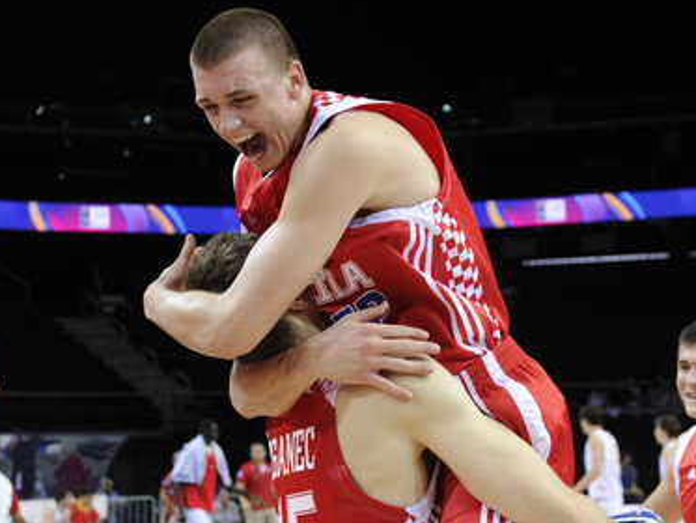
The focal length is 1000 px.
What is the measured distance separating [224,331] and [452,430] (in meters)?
0.52

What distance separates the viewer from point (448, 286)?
7.43 feet

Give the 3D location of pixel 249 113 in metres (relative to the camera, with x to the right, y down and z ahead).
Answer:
(-0.22, -0.33, 2.26)

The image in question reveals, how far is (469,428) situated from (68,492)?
1049 centimetres

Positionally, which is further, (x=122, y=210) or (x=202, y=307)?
(x=122, y=210)

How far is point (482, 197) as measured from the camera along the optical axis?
20588mm

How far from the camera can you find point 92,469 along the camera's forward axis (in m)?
13.5

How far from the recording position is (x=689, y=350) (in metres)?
3.55

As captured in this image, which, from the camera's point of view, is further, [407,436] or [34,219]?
[34,219]

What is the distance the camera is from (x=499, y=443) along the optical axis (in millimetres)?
1997

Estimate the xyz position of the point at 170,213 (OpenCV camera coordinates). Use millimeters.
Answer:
(-3575, -958, 20211)

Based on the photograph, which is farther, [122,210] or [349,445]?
[122,210]

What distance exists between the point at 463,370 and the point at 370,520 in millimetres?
392

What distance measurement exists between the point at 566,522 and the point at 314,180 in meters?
0.86

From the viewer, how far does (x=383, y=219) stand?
7.23 ft

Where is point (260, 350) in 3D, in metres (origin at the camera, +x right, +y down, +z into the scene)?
(-0.21, 0.21, 2.36)

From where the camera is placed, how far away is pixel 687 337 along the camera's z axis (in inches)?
142

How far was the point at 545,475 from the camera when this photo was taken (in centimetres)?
202

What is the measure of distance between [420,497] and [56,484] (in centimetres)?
1145

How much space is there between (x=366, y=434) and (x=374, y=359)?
162mm

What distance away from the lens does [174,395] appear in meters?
18.8
